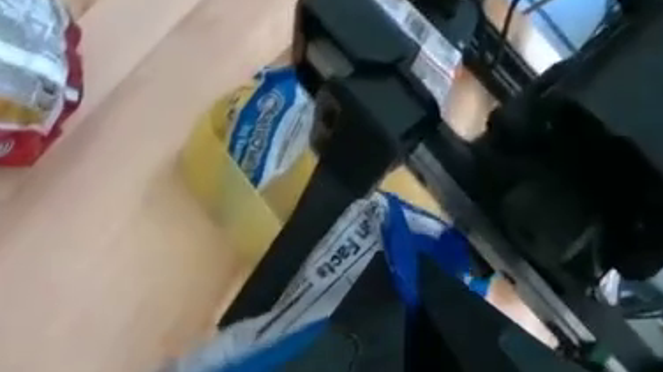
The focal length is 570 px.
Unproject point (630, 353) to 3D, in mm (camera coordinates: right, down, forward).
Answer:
(89, 50, 168)

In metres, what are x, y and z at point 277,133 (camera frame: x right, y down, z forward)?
(-0.029, -0.029, 0.316)

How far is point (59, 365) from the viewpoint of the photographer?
0.313 metres

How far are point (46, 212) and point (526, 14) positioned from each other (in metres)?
0.635

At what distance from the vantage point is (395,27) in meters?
0.164

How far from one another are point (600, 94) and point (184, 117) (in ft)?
1.080

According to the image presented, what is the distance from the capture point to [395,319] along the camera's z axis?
0.076 m

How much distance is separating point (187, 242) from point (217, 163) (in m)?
0.069

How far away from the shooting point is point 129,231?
359 mm

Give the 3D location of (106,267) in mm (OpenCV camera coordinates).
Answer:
(-132, 48, 343)

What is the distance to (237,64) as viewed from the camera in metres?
0.451

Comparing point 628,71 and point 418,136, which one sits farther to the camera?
point 418,136

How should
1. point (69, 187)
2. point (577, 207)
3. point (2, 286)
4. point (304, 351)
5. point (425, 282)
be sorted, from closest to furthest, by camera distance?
point (304, 351), point (425, 282), point (577, 207), point (2, 286), point (69, 187)

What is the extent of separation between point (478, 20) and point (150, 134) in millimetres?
417

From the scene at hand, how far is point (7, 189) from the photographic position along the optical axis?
32.6 centimetres

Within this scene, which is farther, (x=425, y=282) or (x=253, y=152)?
(x=253, y=152)

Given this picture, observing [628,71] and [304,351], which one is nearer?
[304,351]

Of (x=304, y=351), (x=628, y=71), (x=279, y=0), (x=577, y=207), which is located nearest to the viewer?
(x=304, y=351)

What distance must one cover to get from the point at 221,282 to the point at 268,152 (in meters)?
0.110

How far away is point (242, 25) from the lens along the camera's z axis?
0.465m

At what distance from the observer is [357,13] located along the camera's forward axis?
0.163m

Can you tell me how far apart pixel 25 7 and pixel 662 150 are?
0.323 metres

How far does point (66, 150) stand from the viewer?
35.1 cm
